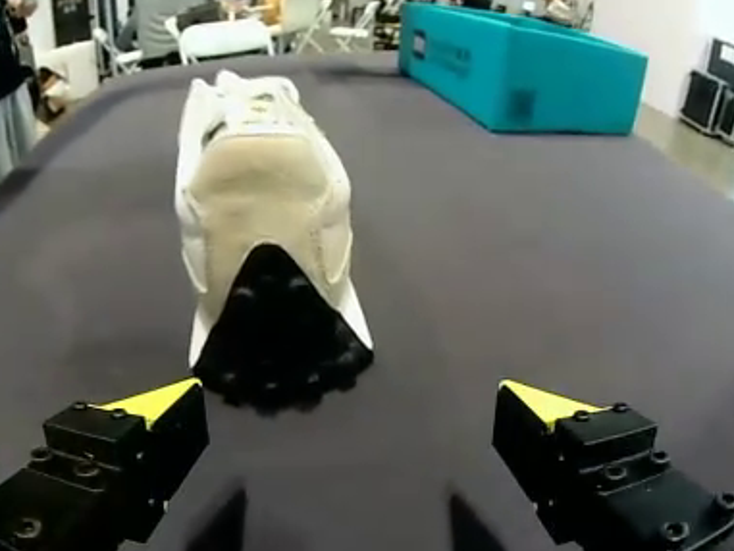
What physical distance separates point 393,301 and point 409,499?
0.397ft

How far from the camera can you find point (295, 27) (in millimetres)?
2575

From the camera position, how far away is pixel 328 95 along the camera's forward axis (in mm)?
569

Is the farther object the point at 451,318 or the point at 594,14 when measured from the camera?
the point at 594,14

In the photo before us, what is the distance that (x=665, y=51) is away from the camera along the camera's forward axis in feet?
11.94

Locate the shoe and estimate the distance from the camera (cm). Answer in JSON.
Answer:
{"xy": [270, 201], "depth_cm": 13.7}

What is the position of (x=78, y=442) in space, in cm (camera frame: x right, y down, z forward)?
(-6.0, 3.7, 6.5)

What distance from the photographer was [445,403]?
191 millimetres

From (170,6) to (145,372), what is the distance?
334.3 cm

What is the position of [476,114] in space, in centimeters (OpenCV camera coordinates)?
(14.9, -21.3, 49.9)

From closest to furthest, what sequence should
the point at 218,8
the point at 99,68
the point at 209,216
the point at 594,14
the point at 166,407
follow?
the point at 166,407 → the point at 209,216 → the point at 218,8 → the point at 99,68 → the point at 594,14

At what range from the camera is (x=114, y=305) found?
0.728 feet

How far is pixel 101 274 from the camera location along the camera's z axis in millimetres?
242

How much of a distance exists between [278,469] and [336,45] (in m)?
4.68

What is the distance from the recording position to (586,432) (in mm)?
65

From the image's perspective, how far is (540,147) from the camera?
0.45 m

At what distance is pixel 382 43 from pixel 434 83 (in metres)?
4.52

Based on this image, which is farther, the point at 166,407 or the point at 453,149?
the point at 453,149
